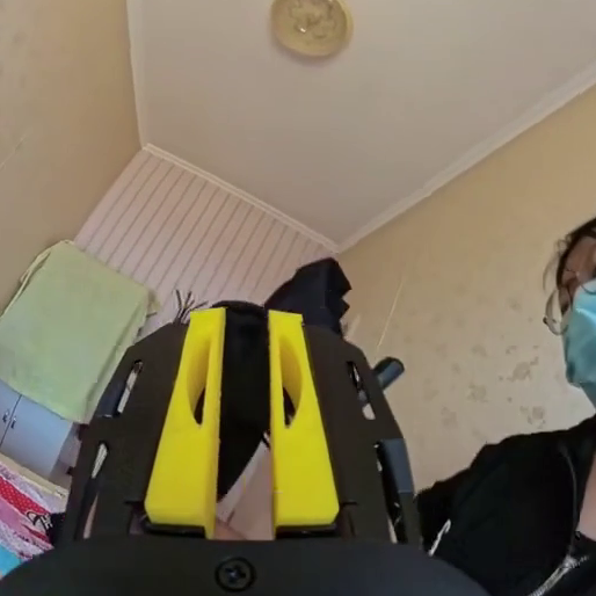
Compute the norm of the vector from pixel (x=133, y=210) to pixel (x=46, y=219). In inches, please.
about 35.9 inches
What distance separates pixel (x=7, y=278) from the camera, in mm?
about 1671 millimeters
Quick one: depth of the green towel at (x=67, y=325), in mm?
about 1973 millimeters
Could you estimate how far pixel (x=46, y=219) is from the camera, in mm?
about 1863 millimeters
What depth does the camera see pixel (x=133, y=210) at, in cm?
about 269.6 centimeters
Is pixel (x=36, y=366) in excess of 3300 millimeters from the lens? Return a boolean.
false
